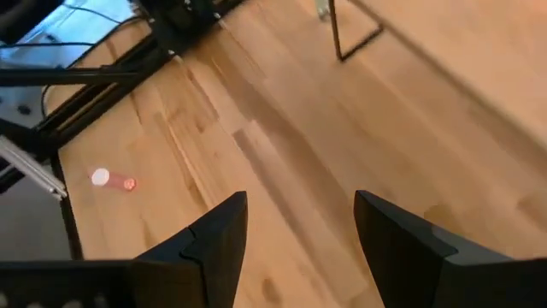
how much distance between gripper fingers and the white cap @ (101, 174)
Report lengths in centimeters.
around 40.6 cm
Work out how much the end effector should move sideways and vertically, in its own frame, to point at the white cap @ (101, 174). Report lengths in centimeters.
left 27.5 cm, then down 11.6 cm
